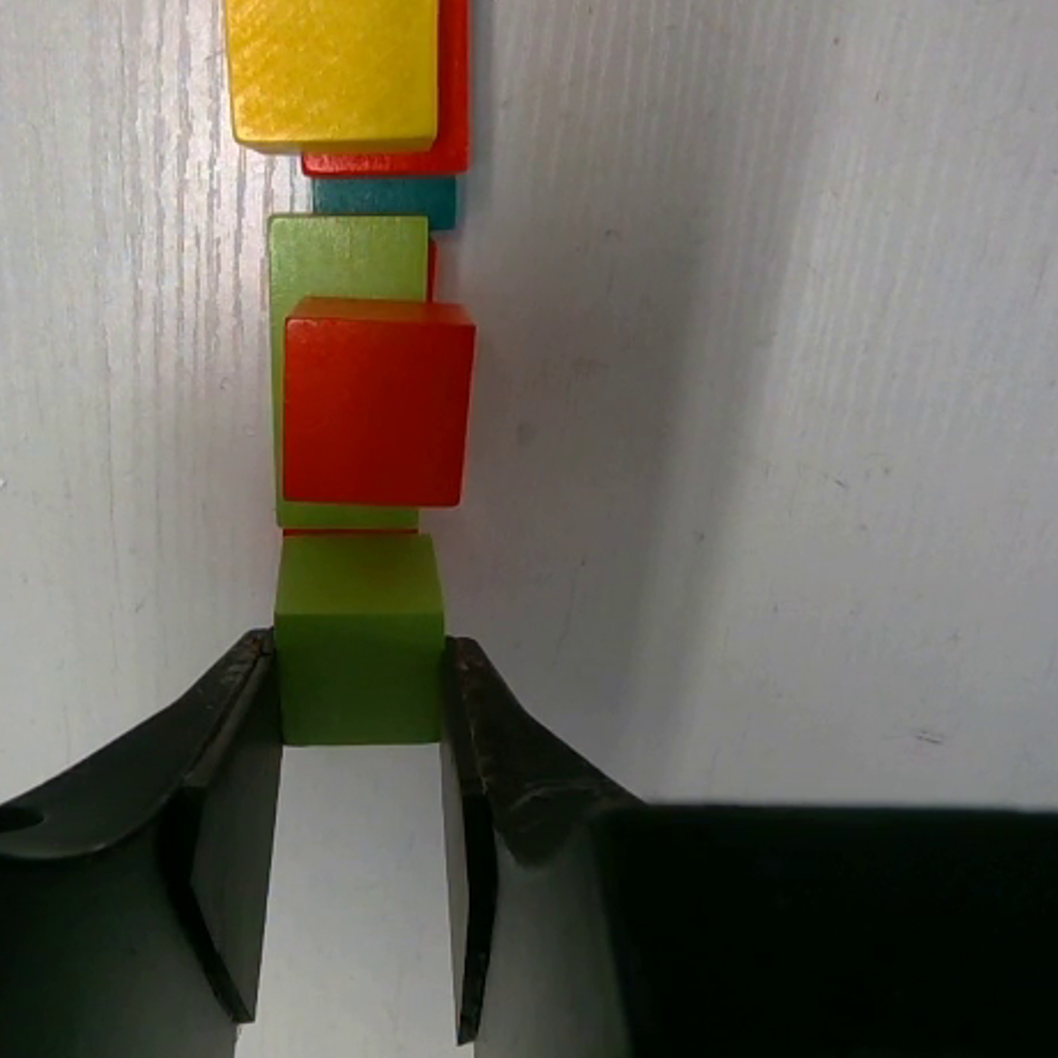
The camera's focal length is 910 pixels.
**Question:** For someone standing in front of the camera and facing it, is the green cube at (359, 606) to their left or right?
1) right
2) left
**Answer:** 1

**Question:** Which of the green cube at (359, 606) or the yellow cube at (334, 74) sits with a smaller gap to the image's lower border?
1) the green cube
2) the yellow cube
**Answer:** 1

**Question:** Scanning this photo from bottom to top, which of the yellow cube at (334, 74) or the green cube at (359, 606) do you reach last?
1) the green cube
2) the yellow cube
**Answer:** 2

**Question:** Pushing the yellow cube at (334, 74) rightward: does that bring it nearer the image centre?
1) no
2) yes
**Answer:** 2

